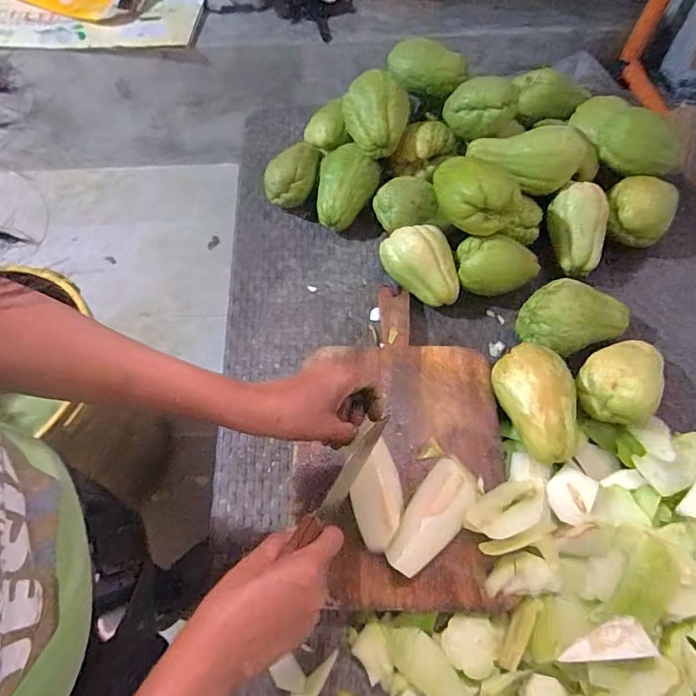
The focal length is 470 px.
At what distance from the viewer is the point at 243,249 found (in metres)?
0.713

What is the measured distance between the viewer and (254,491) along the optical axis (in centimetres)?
54.2

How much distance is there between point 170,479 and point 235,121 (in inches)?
48.14

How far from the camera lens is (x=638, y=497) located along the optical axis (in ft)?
1.652

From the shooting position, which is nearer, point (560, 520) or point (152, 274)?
point (560, 520)

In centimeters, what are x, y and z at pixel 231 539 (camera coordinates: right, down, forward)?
(-12.7, 20.9, 51.5)

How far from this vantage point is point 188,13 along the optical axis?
152.4cm

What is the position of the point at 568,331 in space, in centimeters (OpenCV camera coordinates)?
(26.3, -2.0, 56.1)

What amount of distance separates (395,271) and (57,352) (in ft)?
1.386

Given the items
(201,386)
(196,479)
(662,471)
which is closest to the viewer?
(201,386)

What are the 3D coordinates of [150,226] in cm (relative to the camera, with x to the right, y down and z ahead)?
(-72.0, -44.4, 172.1)

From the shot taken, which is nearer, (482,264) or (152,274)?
(482,264)

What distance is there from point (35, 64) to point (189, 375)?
1.762 m

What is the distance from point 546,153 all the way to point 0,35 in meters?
1.699

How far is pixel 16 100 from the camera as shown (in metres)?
1.631

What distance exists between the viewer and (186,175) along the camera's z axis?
180.0 centimetres

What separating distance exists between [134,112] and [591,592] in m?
1.901

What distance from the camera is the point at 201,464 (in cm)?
129.9

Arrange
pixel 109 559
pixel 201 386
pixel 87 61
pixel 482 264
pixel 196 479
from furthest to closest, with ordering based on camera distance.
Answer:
1. pixel 87 61
2. pixel 196 479
3. pixel 482 264
4. pixel 109 559
5. pixel 201 386

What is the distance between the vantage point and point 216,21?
5.116ft

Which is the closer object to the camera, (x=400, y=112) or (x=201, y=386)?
(x=201, y=386)

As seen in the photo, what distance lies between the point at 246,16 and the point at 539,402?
1646 millimetres

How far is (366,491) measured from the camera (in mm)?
467
